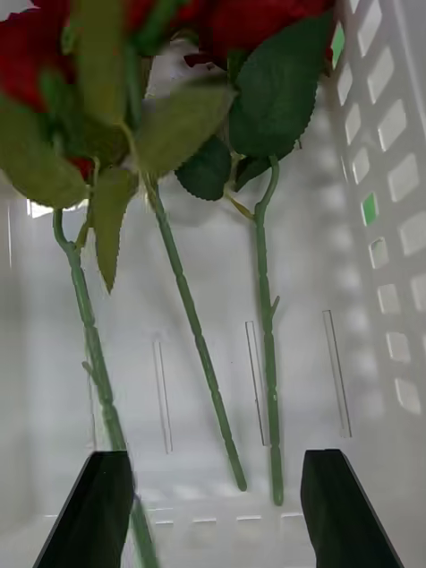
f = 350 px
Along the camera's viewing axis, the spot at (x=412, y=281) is 6.5 in out.
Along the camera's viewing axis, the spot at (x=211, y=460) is 8.4 in out.
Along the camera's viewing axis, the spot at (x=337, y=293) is 8.5 in out.
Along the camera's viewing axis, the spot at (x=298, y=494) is 8.0 in out.
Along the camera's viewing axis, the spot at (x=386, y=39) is 6.2 in out.
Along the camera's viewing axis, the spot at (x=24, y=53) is 6.9 in out.
